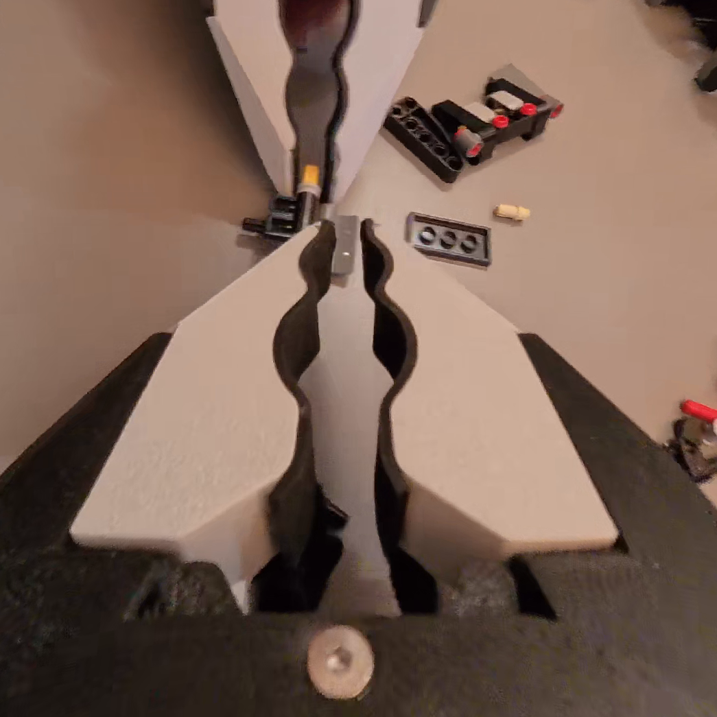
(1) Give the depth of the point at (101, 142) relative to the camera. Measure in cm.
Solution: 18.5 cm
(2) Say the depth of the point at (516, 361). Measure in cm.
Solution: 9.0 cm
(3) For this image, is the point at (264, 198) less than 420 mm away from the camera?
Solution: yes
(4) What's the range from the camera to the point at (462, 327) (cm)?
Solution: 9.6 cm
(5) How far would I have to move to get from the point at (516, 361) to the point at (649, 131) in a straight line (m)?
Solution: 0.220 m
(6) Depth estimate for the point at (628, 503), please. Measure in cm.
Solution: 7.2 cm
